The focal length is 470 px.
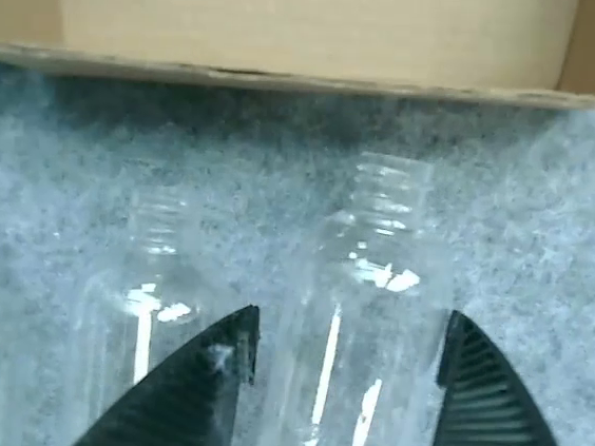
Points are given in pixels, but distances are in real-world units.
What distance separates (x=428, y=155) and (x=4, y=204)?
12.6 centimetres

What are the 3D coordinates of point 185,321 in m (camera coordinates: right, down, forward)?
(-0.035, 0.031, 0.149)

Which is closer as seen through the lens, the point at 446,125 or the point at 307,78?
the point at 307,78

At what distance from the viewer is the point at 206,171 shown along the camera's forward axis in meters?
0.140

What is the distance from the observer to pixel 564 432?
6.01 inches

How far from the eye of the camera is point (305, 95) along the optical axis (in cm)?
13.5

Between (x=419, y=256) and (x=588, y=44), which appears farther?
(x=419, y=256)

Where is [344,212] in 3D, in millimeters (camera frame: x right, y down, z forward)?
(14, -3, 141)

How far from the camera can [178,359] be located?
0.102m

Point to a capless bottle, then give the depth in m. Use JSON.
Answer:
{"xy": [376, 249], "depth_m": 0.143}

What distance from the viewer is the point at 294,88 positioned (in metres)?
0.115

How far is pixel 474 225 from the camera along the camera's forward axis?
0.141 metres

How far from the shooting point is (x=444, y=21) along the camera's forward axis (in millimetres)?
129

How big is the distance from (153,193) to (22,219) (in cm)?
4.1

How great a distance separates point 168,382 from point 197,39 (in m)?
0.089

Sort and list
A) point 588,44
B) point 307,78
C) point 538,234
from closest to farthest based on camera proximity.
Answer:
point 307,78
point 588,44
point 538,234

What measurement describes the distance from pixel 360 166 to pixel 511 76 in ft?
0.155

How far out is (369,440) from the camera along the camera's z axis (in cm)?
15.5
